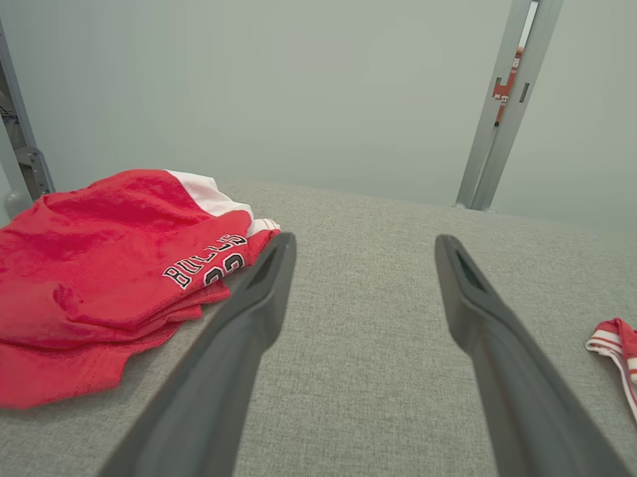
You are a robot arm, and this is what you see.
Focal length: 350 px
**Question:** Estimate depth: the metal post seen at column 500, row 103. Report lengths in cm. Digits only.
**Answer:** 60.9

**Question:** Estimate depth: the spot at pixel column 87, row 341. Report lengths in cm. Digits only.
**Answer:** 20.4

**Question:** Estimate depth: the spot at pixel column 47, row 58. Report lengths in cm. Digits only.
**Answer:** 72.0

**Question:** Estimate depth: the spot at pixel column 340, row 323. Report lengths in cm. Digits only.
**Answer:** 24.8

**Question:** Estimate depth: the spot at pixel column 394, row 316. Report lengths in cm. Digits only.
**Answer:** 25.4

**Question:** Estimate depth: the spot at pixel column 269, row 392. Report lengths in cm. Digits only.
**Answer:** 20.7

